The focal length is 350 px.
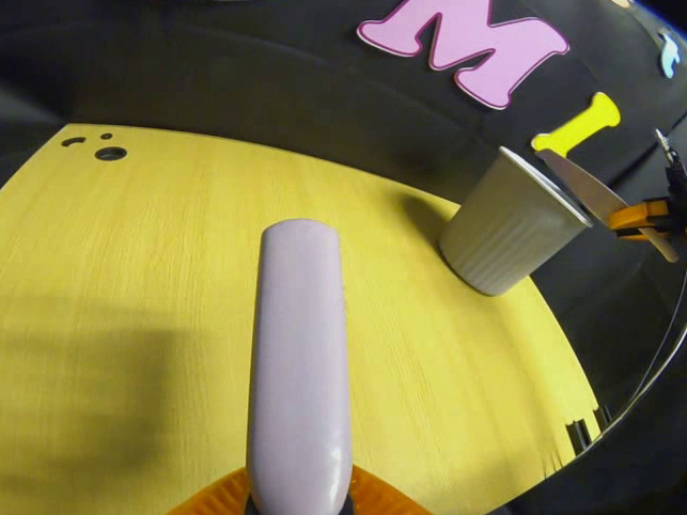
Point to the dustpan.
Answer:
(590, 193)

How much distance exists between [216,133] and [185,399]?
23.43 inches

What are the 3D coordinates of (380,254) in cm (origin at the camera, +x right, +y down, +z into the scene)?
(6.0, -0.6, 55.0)

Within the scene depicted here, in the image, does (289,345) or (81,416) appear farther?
(81,416)

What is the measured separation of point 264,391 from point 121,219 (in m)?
0.384

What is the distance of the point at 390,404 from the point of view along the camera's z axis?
33.6cm

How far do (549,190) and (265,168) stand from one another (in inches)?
19.33

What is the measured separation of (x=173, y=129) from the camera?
0.600m

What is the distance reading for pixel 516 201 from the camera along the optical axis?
51.0 cm

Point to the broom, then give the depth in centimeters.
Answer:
(299, 369), 11.2 centimeters

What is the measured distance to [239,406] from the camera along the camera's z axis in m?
0.262

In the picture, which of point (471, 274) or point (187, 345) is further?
point (471, 274)

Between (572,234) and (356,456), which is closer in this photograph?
(356,456)

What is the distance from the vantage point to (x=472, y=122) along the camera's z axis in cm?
67.2

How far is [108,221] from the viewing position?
35.8 cm

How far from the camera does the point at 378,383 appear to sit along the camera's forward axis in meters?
0.352

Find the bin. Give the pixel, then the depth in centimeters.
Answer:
[510, 225], 53.0 centimeters

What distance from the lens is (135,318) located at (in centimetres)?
28.0

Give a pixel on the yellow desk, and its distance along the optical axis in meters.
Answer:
(62, 347), 0.219 meters

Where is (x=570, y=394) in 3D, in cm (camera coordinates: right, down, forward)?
(47.4, 28.0, 52.8)

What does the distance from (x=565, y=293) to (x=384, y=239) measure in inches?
28.48
